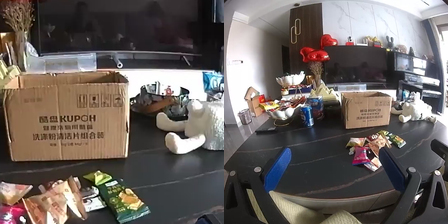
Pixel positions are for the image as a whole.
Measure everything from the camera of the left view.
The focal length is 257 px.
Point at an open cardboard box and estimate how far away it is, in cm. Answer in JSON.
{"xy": [67, 118], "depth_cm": 46.0}
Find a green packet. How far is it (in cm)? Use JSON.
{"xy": [124, 201], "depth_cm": 37.4}
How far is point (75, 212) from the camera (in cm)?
33.4
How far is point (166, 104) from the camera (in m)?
0.66
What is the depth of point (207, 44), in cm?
165.5
